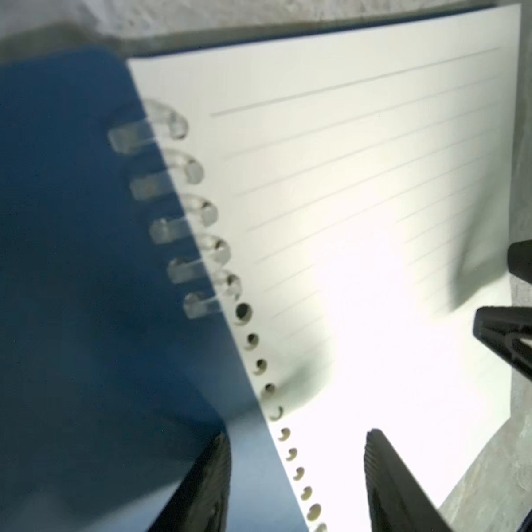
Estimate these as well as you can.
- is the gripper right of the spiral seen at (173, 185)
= yes
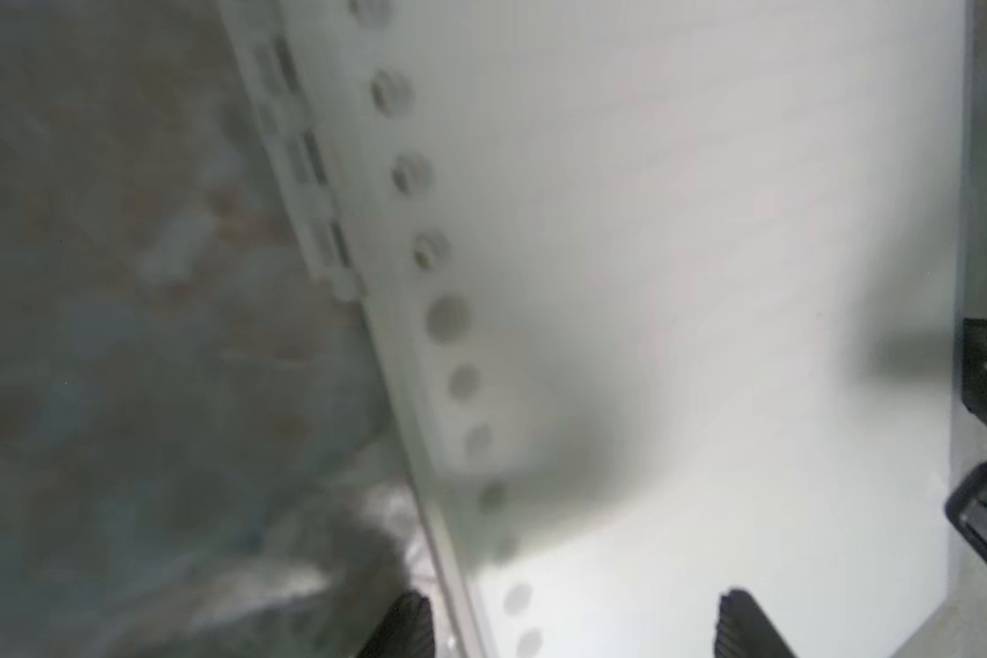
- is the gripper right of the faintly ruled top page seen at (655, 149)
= no
